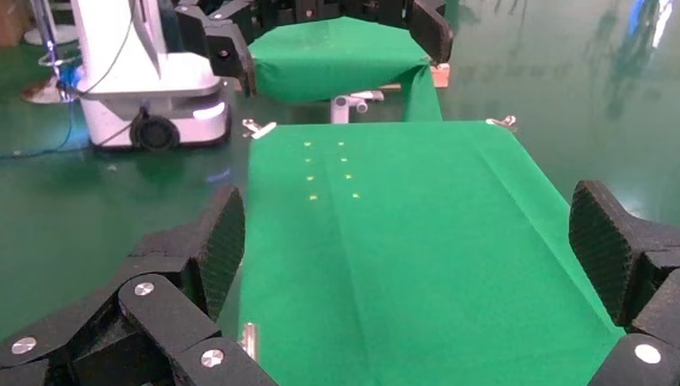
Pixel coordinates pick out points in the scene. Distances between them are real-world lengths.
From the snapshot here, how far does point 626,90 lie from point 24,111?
2.906 m

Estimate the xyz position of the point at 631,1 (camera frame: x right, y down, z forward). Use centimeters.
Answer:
(217.8, -142.5, 365.9)

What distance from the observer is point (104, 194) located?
189.1 cm

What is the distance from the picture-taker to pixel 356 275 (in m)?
0.734

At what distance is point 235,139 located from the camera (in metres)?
2.166

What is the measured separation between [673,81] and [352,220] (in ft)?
8.366

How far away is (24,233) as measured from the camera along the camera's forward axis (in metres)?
1.733

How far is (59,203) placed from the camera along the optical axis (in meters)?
1.850

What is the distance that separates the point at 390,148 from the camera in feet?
3.287

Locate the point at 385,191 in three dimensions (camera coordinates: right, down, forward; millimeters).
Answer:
(80, -3, 888)

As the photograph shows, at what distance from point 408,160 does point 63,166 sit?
159.9 cm

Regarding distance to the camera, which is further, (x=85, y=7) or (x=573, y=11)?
(x=573, y=11)

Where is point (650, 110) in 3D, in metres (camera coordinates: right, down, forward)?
(1.491, -0.394, 2.371)

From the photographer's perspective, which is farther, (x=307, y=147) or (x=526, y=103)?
(x=526, y=103)

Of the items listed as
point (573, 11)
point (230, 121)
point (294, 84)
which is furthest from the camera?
point (573, 11)

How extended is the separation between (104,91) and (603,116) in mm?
2144

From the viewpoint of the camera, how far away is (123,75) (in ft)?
6.520

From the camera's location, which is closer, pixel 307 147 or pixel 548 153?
pixel 307 147

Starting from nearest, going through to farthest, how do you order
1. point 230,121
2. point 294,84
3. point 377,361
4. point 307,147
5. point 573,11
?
point 377,361 → point 307,147 → point 294,84 → point 230,121 → point 573,11

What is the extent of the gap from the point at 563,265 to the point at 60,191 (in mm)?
1768

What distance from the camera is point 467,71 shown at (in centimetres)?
278.6

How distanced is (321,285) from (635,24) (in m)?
3.494

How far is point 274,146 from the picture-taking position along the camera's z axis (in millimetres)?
1027
